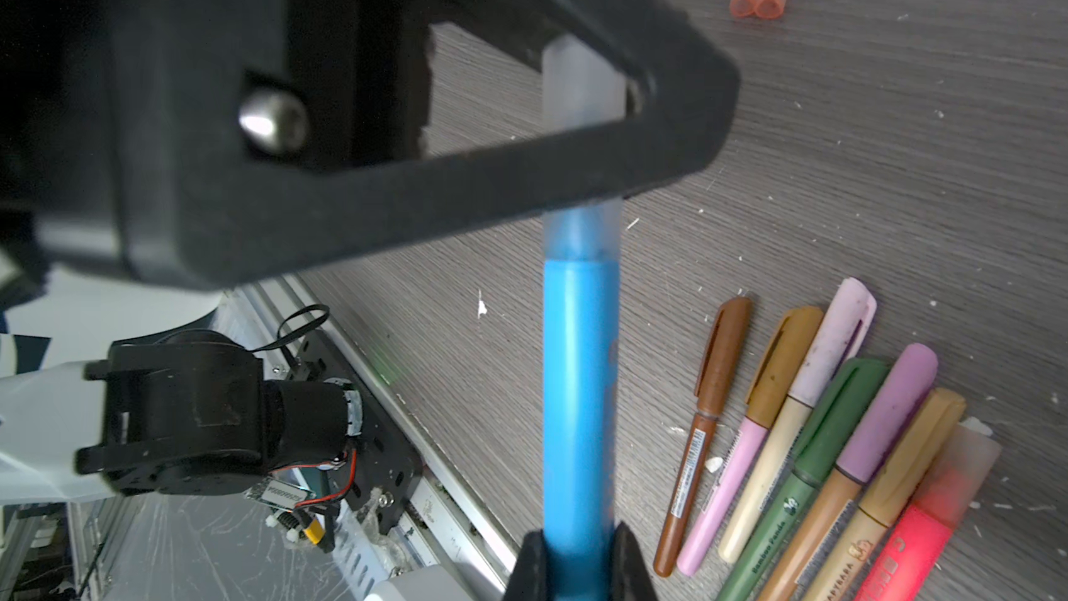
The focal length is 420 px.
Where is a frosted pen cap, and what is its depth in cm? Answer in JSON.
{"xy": [966, 457], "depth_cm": 16.2}
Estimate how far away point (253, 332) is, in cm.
48.1
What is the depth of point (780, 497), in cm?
19.4
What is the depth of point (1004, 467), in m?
0.166
